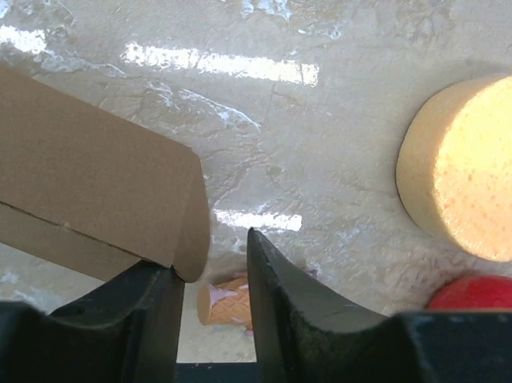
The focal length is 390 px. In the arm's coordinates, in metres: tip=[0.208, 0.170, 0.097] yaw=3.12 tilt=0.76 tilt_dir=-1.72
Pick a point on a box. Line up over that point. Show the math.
Box: pixel (4, 156)
Where the gripper would land: (198, 203)
Gap right in the image ≈ -0.064 m
Gap up in the image ≈ 0.033 m
Image right, in the arm's axes = (cos(yaw), sin(yaw)) = (cos(3.12), sin(3.12)) = (-1.000, 0.022)
Image up, in the arm's axes = (-sin(yaw), cos(yaw)) = (-0.022, -1.000)
Move = gap right · image right + gap up · image up = -0.064 · (-1.000, 0.022) + 0.033 · (-0.022, -1.000) = (0.063, -0.034) m
Target = tip + move = (0.208, 0.170) + (0.063, -0.034) = (0.271, 0.136) m
Distance to move = √(0.063² + (-0.034)²) = 0.072 m
Lined up already (within 0.02 m)? 0.072 ≥ 0.02, so no
